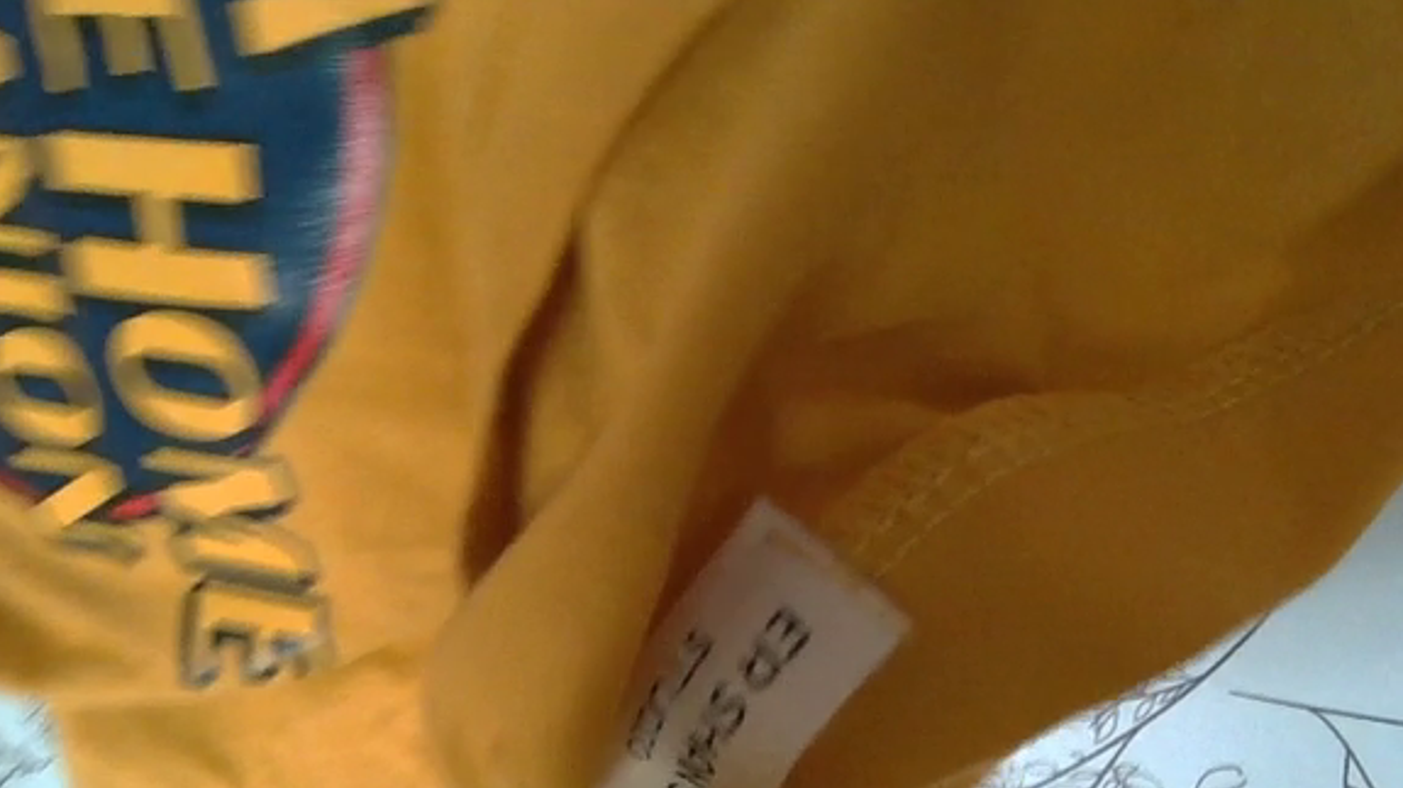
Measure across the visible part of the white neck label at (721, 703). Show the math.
Actual span ≈ 1.9 cm
Endpoints: (649, 646), (794, 761)
Apparent span = √((794 - 649)² + (761 - 646)²) = 185 px
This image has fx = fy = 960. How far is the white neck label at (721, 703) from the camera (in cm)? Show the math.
Distance = focal length × actual span / apparent span = 960 × 1.9 / 185 = 9.9 cm
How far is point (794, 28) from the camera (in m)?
0.098
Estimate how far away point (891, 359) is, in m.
0.117
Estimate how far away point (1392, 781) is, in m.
0.126
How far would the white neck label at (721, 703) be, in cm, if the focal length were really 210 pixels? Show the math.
Distance = focal length × actual span / apparent span = 210 × 1.9 / 185 = 2.2 cm
